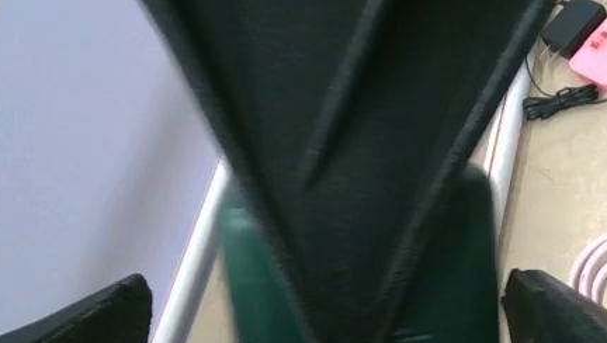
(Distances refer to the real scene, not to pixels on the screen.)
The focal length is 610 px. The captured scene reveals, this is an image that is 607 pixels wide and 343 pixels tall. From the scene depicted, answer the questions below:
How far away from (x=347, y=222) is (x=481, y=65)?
0.035 metres

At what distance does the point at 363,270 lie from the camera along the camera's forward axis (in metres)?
0.108

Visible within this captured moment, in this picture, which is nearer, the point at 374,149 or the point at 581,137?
the point at 374,149

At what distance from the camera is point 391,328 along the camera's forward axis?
0.378 ft

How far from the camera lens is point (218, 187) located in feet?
2.512

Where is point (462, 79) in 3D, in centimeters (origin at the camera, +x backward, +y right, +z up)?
(-9.8, 2.6, 1.5)

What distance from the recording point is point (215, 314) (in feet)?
2.270

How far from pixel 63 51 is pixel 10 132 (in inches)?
4.06

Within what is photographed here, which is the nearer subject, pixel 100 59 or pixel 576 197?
pixel 576 197

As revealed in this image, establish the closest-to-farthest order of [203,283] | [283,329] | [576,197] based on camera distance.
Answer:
1. [283,329]
2. [576,197]
3. [203,283]

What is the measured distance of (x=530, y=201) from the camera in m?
0.485

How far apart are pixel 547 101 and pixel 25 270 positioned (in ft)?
1.736

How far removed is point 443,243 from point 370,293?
0.059ft

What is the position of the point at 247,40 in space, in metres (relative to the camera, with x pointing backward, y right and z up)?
(-0.099, -0.009, 0.021)

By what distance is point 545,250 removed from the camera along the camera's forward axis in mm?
457

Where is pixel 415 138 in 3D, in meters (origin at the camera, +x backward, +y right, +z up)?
(-0.102, 0.019, 0.006)

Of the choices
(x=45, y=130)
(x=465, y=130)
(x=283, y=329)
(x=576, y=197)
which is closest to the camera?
(x=465, y=130)

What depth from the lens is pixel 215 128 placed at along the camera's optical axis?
9.9 centimetres

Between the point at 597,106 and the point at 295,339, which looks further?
the point at 597,106

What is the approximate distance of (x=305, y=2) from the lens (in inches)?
3.82

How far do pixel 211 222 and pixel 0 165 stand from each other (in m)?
0.232

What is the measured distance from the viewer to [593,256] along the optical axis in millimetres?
425

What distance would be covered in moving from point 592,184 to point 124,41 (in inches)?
20.65
